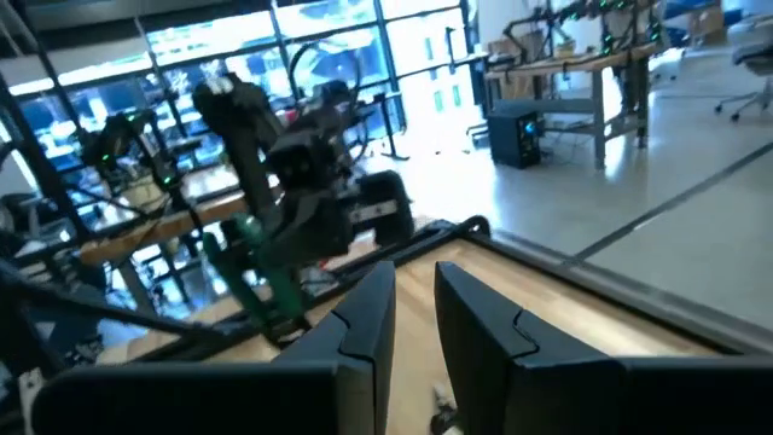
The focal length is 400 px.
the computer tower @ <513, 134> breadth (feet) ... 1.4
